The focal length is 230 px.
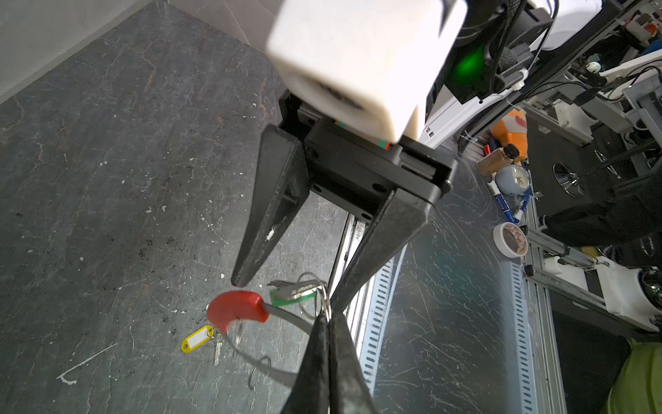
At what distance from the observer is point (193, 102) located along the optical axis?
1.826 ft

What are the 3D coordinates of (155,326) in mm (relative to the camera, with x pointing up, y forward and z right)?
(-198, 375, -284)

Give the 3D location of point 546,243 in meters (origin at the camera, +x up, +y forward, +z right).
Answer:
(-0.131, 0.683, 0.637)

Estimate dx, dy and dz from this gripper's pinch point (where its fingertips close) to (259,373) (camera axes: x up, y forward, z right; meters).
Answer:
(-0.228, 0.296, -0.120)

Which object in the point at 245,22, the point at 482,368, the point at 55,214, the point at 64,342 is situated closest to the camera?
the point at 64,342

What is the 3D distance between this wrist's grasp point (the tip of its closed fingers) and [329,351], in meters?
0.015

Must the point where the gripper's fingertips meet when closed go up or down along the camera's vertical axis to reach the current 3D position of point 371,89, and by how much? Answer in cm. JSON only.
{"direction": "up", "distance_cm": 7.3}

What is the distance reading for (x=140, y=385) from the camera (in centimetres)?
34.4

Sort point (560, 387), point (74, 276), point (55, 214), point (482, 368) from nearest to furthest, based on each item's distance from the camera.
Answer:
point (74, 276) < point (55, 214) < point (482, 368) < point (560, 387)

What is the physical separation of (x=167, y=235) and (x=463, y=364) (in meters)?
0.646

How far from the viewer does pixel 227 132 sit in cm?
55.1

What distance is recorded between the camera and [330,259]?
1.648 ft

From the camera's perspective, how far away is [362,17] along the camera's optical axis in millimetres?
51

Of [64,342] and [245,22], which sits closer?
[64,342]

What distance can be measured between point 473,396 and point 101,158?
2.830 ft

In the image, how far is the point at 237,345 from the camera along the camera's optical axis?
393mm

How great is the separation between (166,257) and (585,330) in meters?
1.029

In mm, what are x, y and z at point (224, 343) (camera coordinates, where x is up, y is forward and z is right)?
(-233, 391, -180)

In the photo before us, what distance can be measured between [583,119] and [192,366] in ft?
4.929

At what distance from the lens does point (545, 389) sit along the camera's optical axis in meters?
0.524

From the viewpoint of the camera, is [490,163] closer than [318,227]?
No

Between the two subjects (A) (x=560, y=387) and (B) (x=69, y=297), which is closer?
(B) (x=69, y=297)

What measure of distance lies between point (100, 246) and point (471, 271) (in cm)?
78.3

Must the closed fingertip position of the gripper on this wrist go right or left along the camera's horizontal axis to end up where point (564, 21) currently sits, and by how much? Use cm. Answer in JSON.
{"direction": "right", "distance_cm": 26.9}

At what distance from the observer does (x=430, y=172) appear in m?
0.119

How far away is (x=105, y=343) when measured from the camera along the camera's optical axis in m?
0.351

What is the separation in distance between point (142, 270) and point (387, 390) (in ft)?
1.588
